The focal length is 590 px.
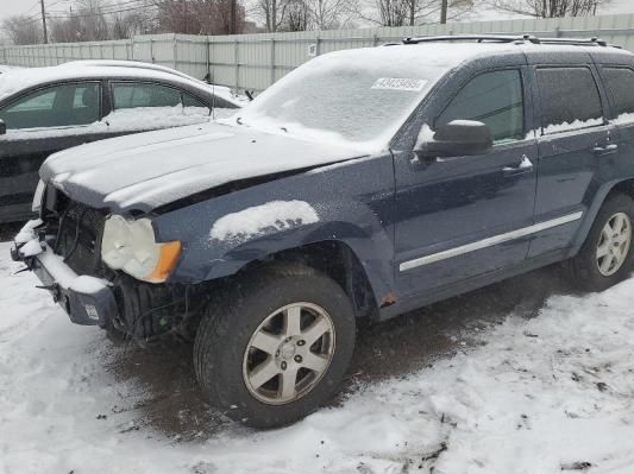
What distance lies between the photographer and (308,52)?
1830cm

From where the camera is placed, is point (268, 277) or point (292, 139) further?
point (292, 139)

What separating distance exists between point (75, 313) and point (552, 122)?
9.68 feet

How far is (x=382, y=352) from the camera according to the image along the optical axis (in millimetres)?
3559

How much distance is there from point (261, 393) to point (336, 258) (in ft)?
2.43

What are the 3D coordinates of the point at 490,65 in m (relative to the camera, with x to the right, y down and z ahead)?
(1.01, -1.00, 3.36)

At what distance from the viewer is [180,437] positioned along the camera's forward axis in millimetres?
2773

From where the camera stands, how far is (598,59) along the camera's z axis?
13.3ft

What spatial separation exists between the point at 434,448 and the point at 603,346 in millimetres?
1552

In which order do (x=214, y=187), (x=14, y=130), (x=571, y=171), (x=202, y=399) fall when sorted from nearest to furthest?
(x=214, y=187), (x=202, y=399), (x=571, y=171), (x=14, y=130)

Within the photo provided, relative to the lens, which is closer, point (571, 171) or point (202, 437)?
point (202, 437)

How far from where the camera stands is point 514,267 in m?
3.70

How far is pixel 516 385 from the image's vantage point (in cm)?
314

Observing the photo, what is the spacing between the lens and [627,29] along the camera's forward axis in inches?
426

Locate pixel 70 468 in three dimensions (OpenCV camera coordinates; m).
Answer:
(-1.03, 0.97, 2.53)

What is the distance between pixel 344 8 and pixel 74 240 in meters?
42.6

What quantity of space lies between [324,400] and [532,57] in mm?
2444

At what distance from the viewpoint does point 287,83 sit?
4.09 m

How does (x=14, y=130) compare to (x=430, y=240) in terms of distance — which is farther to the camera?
(x=14, y=130)

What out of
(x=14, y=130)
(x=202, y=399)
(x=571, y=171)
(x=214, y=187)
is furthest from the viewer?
(x=14, y=130)

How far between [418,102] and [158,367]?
205 cm

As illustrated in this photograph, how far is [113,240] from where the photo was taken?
258 centimetres

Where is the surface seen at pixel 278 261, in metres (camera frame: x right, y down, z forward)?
(-0.18, 0.12, 2.76)
